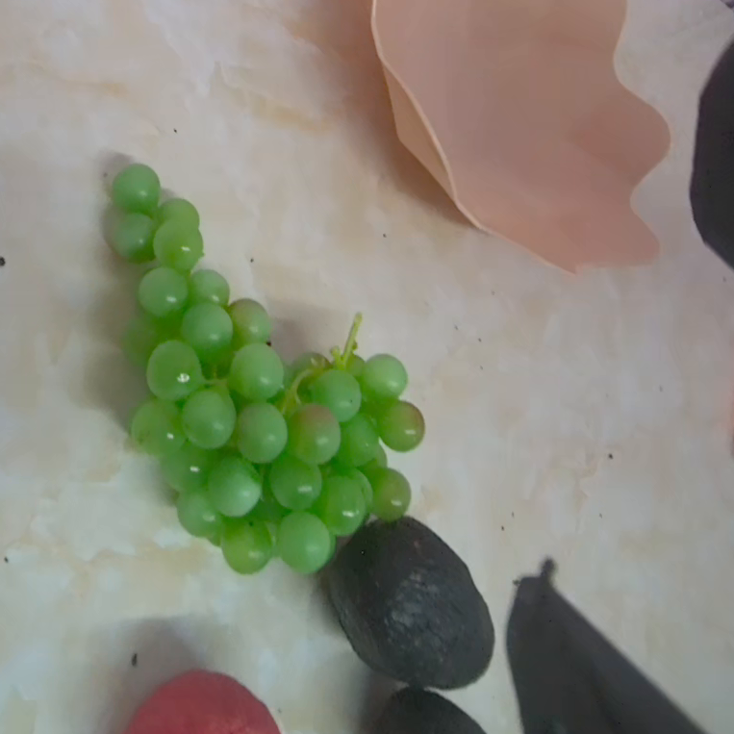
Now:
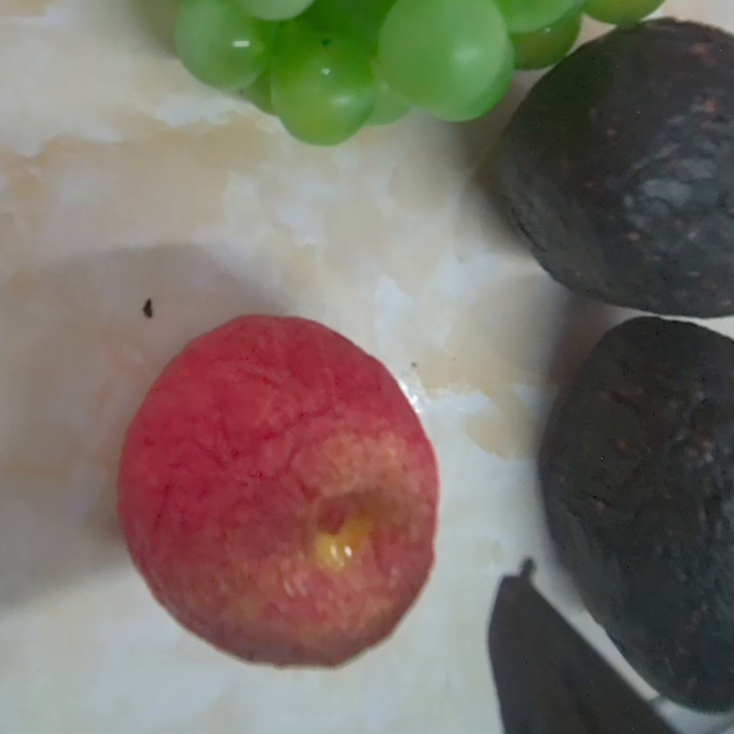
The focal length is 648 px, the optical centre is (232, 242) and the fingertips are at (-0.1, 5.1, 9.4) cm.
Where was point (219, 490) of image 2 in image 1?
out of view
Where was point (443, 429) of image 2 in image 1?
out of view
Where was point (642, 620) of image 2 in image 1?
out of view
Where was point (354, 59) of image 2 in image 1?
[263, 534]
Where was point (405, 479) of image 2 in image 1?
out of view
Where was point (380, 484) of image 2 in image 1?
out of view
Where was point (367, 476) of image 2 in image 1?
out of view
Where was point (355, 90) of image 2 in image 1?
[262, 550]
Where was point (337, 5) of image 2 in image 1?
[257, 507]
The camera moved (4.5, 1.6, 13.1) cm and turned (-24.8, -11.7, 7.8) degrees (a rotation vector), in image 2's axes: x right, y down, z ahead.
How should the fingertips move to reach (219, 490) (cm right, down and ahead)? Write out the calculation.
Same point in image 1: out of view, so can't triangulate
Estimated depth ≈ 9.4 cm
Right of the camera ≈ -0.2 cm
Down from the camera ≈ 3.4 cm
Offset = (right, down, depth) - fingertips = (-0.2, 3.4, 9.4) - (-0.1, 5.1, 9.4) = (-0.1, -1.7, 0.0) cm
Between the fingers? maybe
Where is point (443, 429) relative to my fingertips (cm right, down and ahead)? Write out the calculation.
Same point in image 1: out of view, so can't triangulate
Estimated depth ≈ 16.1 cm
Right of the camera ≈ 5.3 cm
Down from the camera ≈ 4.3 cm
Offset = (right, down, depth) - fingertips = (5.3, 4.3, 16.1) - (-0.1, 5.1, 9.4) = (5.4, -0.8, 6.7) cm
Between the fingers? no
